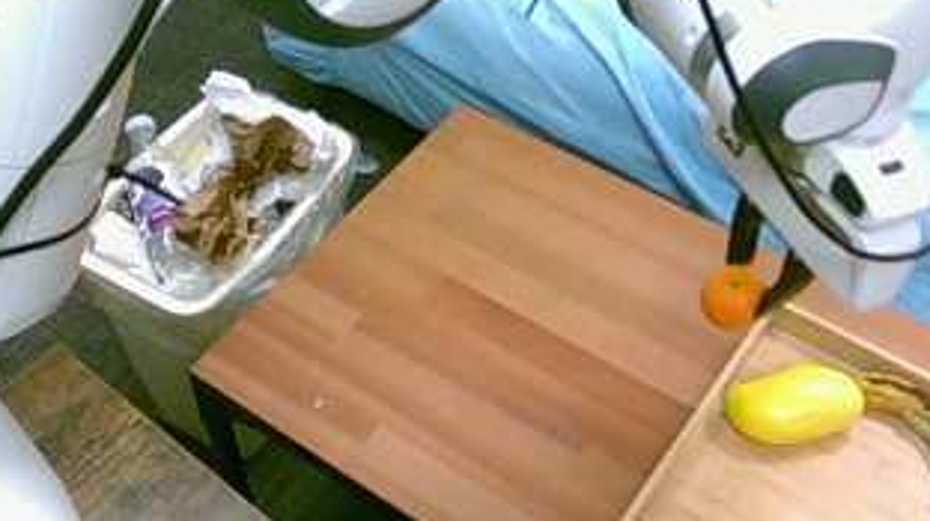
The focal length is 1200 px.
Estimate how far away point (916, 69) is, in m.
0.770
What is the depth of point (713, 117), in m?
0.954
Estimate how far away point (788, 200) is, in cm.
89.5
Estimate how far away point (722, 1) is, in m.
0.743
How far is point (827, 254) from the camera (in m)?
0.869
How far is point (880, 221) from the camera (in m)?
0.803
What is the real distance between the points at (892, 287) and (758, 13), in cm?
25.2
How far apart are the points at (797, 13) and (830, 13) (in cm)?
1.9
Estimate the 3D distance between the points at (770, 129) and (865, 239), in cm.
14.2
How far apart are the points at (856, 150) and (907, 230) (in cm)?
6.8
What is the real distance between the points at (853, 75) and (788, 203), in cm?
19.6
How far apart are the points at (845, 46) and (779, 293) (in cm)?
28.5
